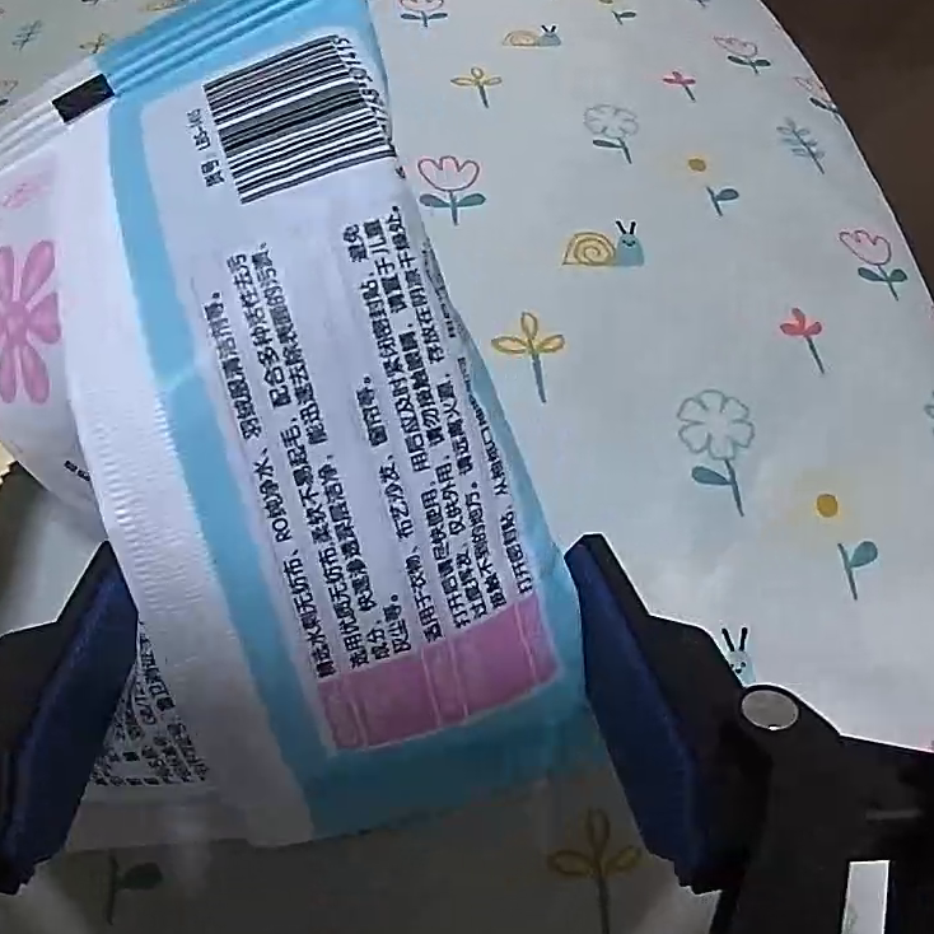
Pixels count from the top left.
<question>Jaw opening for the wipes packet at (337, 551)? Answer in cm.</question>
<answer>4.9 cm</answer>
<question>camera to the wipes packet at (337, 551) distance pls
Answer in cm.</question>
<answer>9.1 cm</answer>
